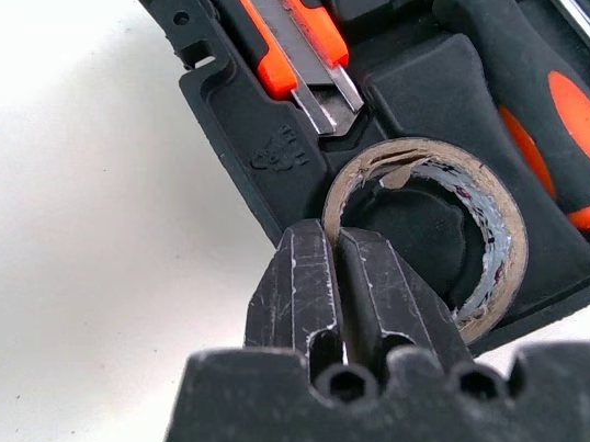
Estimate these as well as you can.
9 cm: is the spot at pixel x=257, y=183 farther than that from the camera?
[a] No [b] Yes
[b]
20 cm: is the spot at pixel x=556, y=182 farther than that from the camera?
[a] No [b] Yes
[a]
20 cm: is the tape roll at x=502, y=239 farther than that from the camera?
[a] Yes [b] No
[b]
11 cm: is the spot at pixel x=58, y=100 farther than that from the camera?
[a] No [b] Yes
[b]
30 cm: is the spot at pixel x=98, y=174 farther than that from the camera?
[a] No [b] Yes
[a]
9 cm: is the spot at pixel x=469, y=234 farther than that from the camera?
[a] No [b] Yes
[b]
